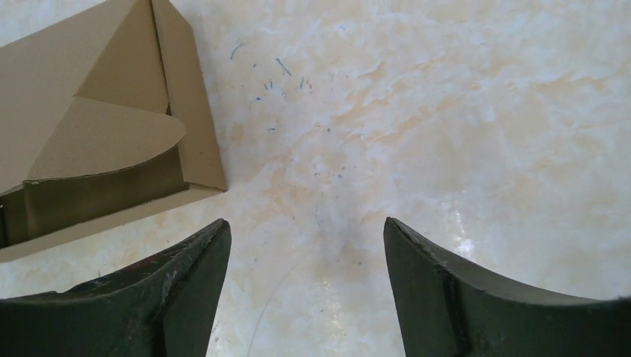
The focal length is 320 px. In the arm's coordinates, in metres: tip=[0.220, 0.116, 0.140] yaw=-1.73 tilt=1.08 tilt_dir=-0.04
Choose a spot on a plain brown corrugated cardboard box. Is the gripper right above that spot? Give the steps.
Plain brown corrugated cardboard box: pixel (110, 159)
Where the gripper would land: (343, 234)
Offset right in the picture ≈ -0.079 m
Offset up in the picture ≈ 0.027 m
Picture right, in the arm's axes = (cos(yaw), sin(yaw)) = (cos(-1.73), sin(-1.73)) = (-0.159, -0.987)
Picture up, in the arm's axes = (-sin(yaw), cos(yaw)) = (0.987, -0.159)
Move = offset right * picture right + offset up * picture up = -0.079 * (-0.159, -0.987) + 0.027 * (0.987, -0.159) = (0.039, 0.074) m
Goal = tip + move = (0.220, 0.116) + (0.039, 0.074) = (0.259, 0.190) m
Distance to move = sqrt(0.039^2 + 0.074^2) = 0.084 m
Lined up (within 0.02 m)? 0.084 >= 0.02, so no
